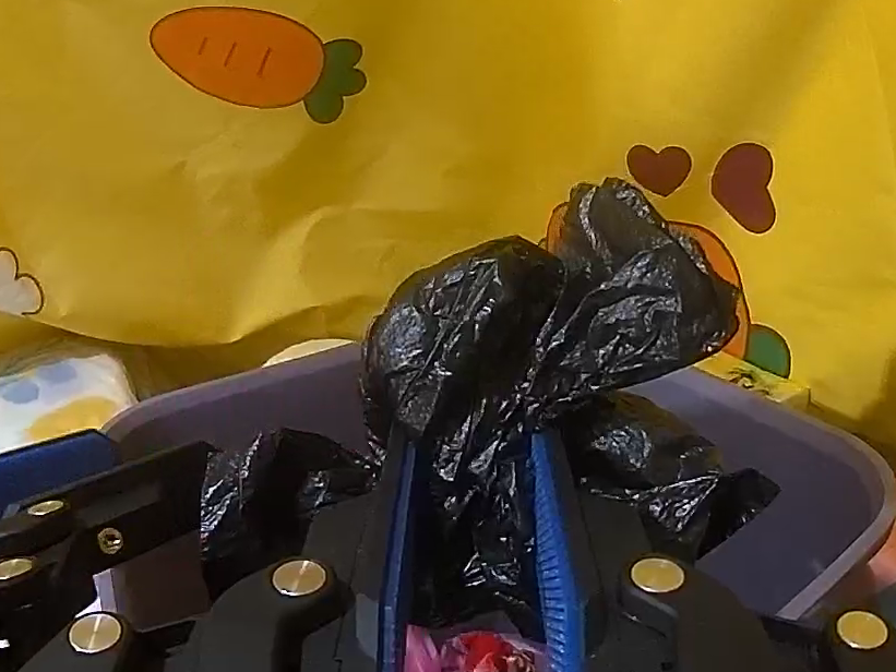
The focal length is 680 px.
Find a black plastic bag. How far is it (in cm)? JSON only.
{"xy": [510, 334], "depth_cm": 11.4}
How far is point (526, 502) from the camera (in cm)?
11.4
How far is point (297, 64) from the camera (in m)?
0.479
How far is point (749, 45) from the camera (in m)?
0.286
